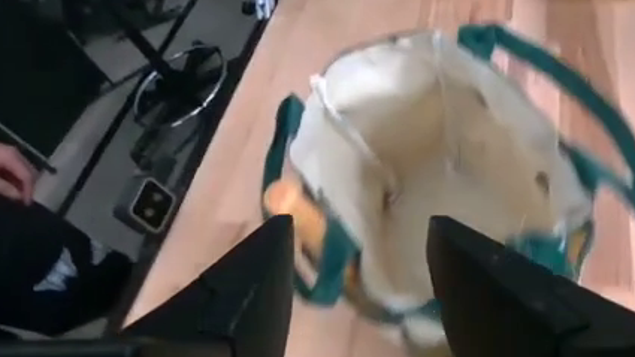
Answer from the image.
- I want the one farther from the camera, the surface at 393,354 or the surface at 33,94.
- In this photo, of the surface at 393,354 and the surface at 33,94, the more distant one is the surface at 33,94.
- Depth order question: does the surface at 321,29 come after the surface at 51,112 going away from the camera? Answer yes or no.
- No.
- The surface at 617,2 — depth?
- The surface at 617,2 sits 43.3 centimetres from the camera.
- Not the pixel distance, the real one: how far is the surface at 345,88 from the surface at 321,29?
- A straight line from the surface at 345,88 to the surface at 321,29 would be 31.0 centimetres long.
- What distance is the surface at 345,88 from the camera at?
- Looking through the camera, the surface at 345,88 is about 31.4 centimetres away.
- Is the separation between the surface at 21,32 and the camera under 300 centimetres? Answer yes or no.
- Yes.
